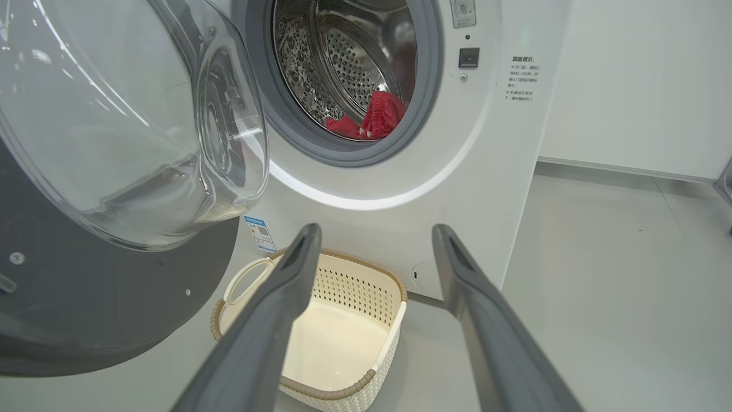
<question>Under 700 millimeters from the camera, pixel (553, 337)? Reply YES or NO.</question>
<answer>YES</answer>
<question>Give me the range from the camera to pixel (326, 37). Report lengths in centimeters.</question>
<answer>75 centimeters</answer>
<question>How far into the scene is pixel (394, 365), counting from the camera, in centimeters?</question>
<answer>49 centimeters</answer>
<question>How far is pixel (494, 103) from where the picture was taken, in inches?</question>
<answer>13 inches</answer>
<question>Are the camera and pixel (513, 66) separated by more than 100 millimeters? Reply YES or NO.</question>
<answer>YES</answer>
